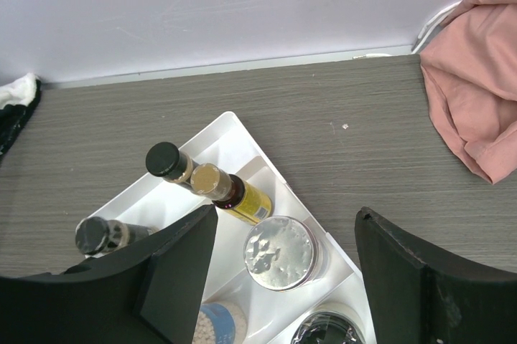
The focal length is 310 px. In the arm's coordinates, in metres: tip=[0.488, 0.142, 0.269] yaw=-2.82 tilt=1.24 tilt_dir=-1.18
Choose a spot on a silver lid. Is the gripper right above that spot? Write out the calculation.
Silver lid: at (281, 244)
Spot straight below the gripper: (311, 242)
Gap right in the image ≈ -0.023 m
Gap up in the image ≈ 0.000 m
Image right, in the arm's axes = (cos(yaw), sin(yaw)) = (cos(-2.82), sin(-2.82)) = (-0.949, -0.316)
Image up, in the arm's axes = (-sin(yaw), cos(yaw)) = (0.316, -0.949)
Move = gap right × image right + gap up × image up = -0.023 × (-0.949, -0.316) + 0.000 × (0.316, -0.949) = (0.022, 0.007) m
New position = tip + move = (0.488, 0.142) + (0.022, 0.007) = (0.510, 0.149) m
Distance to move = √(0.022² + 0.007²) = 0.023 m
Lined up (within 0.02 m)? 0.023 ≥ 0.02, so no
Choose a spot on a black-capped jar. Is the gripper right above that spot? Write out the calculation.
Black-capped jar: at (171, 165)
Spot straight below the gripper: (311, 242)
Gap right in the image ≈ -0.156 m
Gap up in the image ≈ 0.094 m
Image right, in the arm's axes = (cos(yaw), sin(yaw)) = (cos(-2.82), sin(-2.82)) = (-0.949, -0.316)
Image up, in the arm's axes = (-sin(yaw), cos(yaw)) = (0.316, -0.949)
Move = gap right × image right + gap up × image up = -0.156 × (-0.949, -0.316) + 0.094 × (0.316, -0.949) = (0.178, -0.040) m
New position = tip + move = (0.488, 0.142) + (0.178, -0.040) = (0.666, 0.102) m
Distance to move = √(0.178² + (-0.040)²) = 0.182 m
Lined up (within 0.02 m)? 0.182 ≥ 0.02, so no
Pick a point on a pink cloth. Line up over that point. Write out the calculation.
Pink cloth: at (509, 59)
Spot straight below the gripper: (311, 242)
Gap right in the image ≈ 0.210 m
Gap up in the image ≈ 0.197 m
Image right, in the arm's axes = (cos(yaw), sin(yaw)) = (cos(-2.82), sin(-2.82)) = (-0.949, -0.316)
Image up, in the arm's axes = (-sin(yaw), cos(yaw)) = (0.316, -0.949)
Move = gap right × image right + gap up × image up = 0.210 × (-0.949, -0.316) + 0.197 × (0.316, -0.949) = (-0.137, -0.253) m
New position = tip + move = (0.488, 0.142) + (-0.137, -0.253) = (0.351, -0.111) m
Distance to move = √((-0.137)² + (-0.253)²) = 0.288 m
Lined up to begin with (within 0.02 m)? 0.288 ≥ 0.02, so no
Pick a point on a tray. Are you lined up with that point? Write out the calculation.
Tray: at (154, 202)
Spot straight below the gripper: (311, 242)
Gap right in the image ≈ -0.244 m
Gap up in the image ≈ 0.086 m
Image right, in the arm's axes = (cos(yaw), sin(yaw)) = (cos(-2.82), sin(-2.82)) = (-0.949, -0.316)
Image up, in the arm's axes = (-sin(yaw), cos(yaw)) = (0.316, -0.949)
Move = gap right × image right + gap up × image up = -0.244 × (-0.949, -0.316) + 0.086 × (0.316, -0.949) = (0.259, -0.005) m
New position = tip + move = (0.488, 0.142) + (0.259, -0.005) = (0.747, 0.137) m
Distance to move = √(0.259² + (-0.005)²) = 0.259 m
Lined up (within 0.02 m)? 0.259 ≥ 0.02, so no
